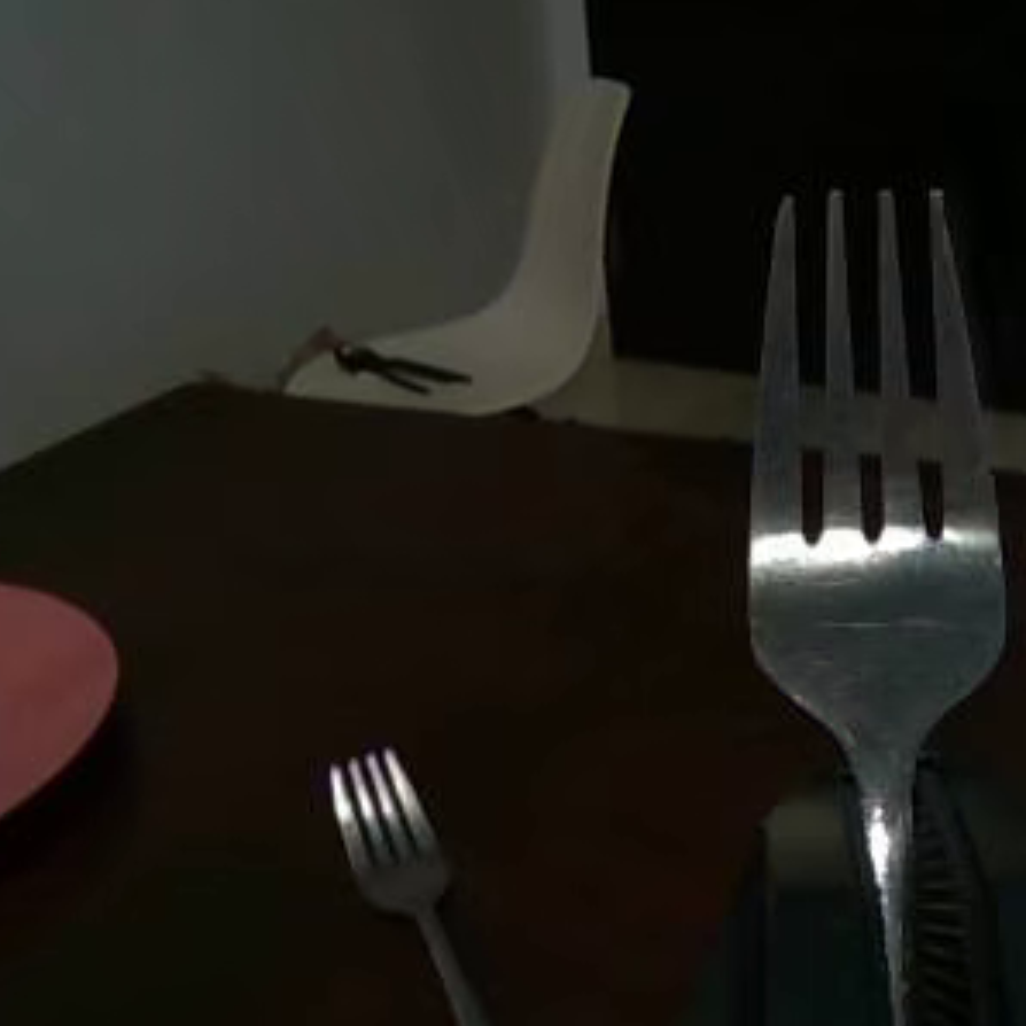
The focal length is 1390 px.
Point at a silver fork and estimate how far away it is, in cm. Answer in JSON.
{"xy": [879, 631], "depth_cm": 11.7}
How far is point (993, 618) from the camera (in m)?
0.117
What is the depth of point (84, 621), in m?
0.463
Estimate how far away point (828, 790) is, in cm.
9.4
